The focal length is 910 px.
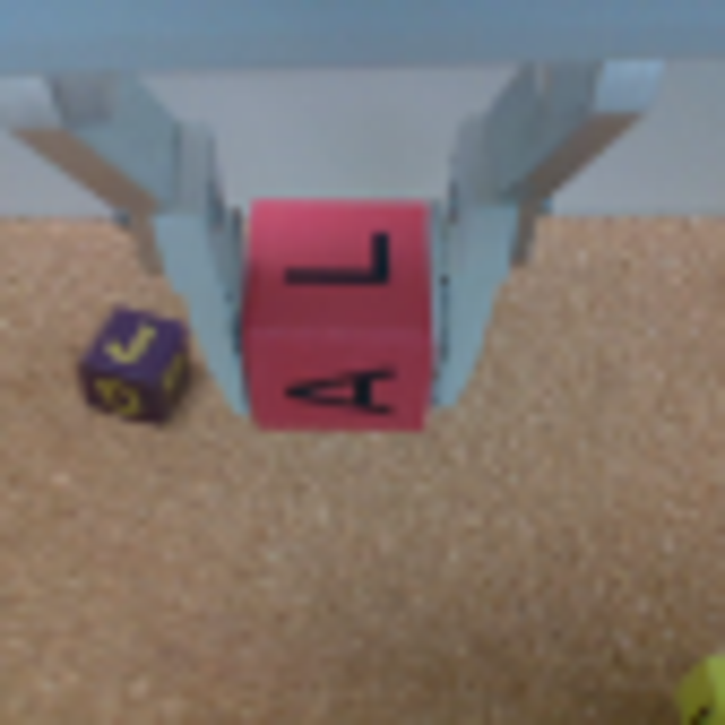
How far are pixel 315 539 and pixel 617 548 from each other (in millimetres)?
126

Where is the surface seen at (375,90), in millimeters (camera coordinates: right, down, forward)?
(2, -151, 501)

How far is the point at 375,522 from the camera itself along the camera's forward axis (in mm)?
381

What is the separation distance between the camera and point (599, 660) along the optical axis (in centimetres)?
35.1

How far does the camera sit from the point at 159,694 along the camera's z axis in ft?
1.103

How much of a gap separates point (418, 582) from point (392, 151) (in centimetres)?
25.8

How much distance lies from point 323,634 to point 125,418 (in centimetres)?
13.2

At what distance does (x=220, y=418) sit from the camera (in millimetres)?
408

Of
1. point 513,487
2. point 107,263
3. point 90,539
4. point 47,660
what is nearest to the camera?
point 47,660

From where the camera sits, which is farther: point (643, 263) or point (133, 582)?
point (643, 263)

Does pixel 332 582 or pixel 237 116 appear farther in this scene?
pixel 237 116

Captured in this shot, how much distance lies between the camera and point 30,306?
1.456 ft

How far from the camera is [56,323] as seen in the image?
438 mm

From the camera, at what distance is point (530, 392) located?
428 mm

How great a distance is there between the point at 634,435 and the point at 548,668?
121 millimetres

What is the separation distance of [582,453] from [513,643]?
0.097m

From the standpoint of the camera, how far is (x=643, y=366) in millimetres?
443

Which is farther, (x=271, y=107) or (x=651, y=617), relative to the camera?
(x=271, y=107)

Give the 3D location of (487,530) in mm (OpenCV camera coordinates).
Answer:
(49, 70, 382)

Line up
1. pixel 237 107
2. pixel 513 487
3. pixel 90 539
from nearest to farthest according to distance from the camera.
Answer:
1. pixel 90 539
2. pixel 513 487
3. pixel 237 107

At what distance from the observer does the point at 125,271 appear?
0.459 meters

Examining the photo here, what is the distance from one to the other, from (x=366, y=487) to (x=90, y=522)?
0.378 feet

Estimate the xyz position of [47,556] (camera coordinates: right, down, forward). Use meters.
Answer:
(-0.130, 0.078, 0.367)
